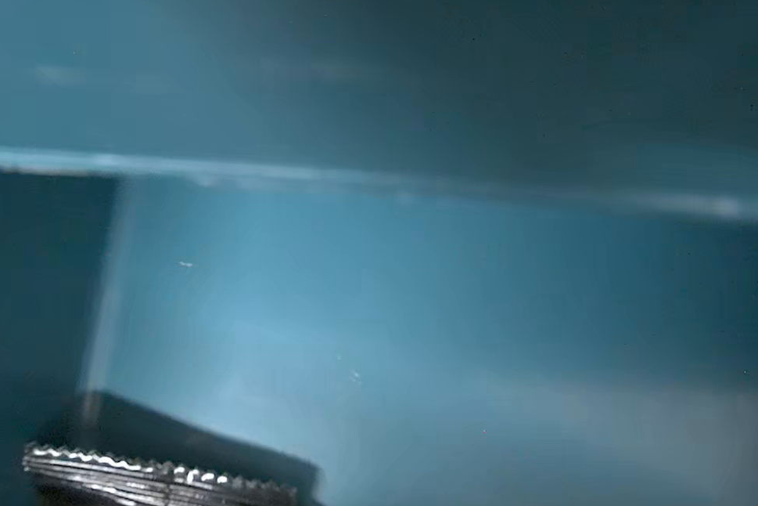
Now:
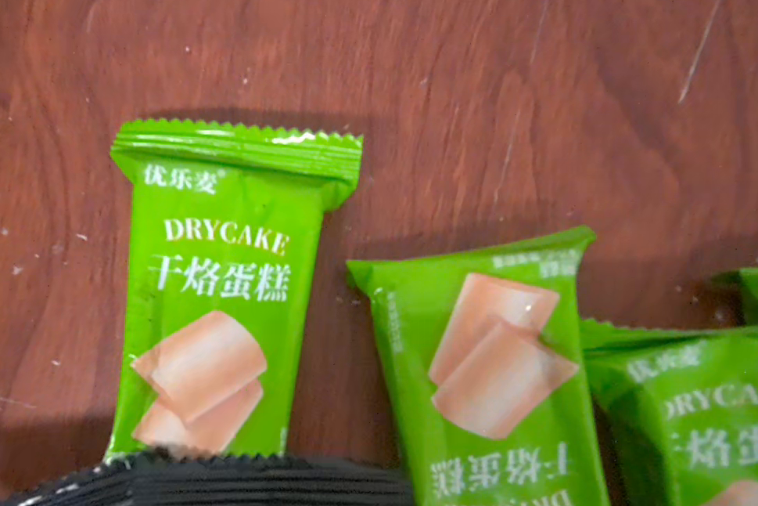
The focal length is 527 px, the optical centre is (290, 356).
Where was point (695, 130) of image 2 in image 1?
out of view
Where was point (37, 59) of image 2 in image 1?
out of view
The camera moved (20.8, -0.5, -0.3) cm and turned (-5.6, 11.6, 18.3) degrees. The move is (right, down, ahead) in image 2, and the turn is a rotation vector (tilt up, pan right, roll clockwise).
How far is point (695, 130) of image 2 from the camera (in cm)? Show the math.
Same point in image 1: out of view, so can't triangulate
Depth by eye ≈ 12.5 cm
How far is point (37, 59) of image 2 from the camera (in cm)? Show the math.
Same point in image 1: out of view, so can't triangulate
Depth by eye ≈ 12.2 cm
